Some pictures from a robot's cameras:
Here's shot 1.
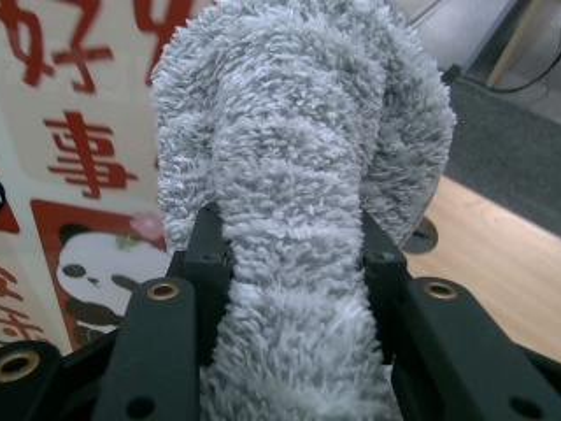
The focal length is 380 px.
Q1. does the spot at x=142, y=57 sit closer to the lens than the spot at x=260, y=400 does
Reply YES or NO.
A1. NO

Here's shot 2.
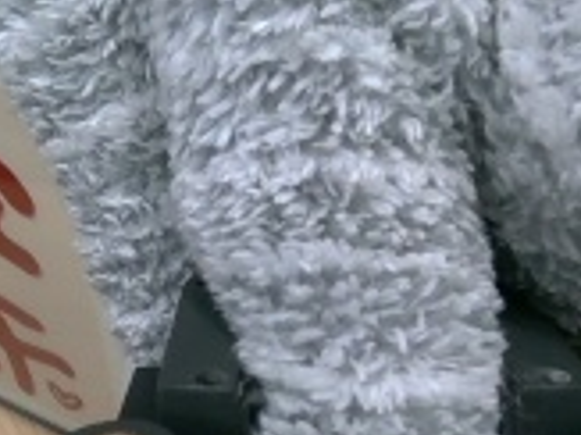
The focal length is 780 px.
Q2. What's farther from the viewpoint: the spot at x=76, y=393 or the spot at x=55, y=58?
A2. spot at x=76, y=393

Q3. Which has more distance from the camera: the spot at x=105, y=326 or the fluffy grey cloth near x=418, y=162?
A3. spot at x=105, y=326

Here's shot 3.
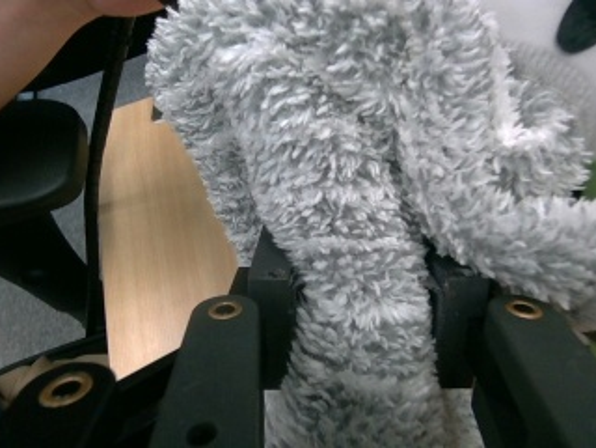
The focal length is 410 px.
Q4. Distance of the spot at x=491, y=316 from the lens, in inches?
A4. 2.7

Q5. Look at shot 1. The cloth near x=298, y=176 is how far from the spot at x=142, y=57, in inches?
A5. 3.8

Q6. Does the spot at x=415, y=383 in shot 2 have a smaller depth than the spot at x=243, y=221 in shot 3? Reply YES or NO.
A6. YES

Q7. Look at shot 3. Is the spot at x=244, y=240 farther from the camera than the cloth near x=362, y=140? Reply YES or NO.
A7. YES

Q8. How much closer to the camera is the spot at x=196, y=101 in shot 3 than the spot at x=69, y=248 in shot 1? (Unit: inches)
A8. 5.0

